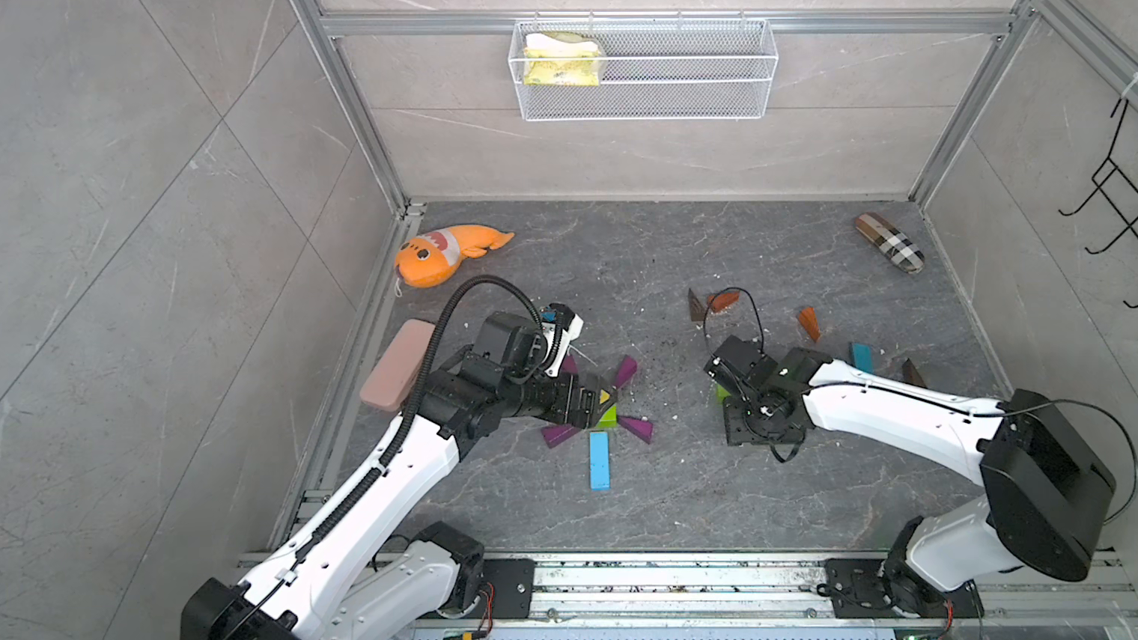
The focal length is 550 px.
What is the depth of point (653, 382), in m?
0.952
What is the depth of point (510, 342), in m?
0.604
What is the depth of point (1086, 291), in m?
0.833
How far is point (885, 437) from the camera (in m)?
0.538
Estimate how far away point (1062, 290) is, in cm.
88.1
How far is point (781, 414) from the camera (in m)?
0.612
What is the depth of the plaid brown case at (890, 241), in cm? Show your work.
Endpoints: (858, 215), (922, 267)
Actual span: about 16.3 cm
Span in the image = sqrt((922 - 858)^2 + (267 - 215)^2) = 82 px
Distance from the camera = focal length * actual span / span in the image = 550 * 16.3 / 82 = 109.3 cm
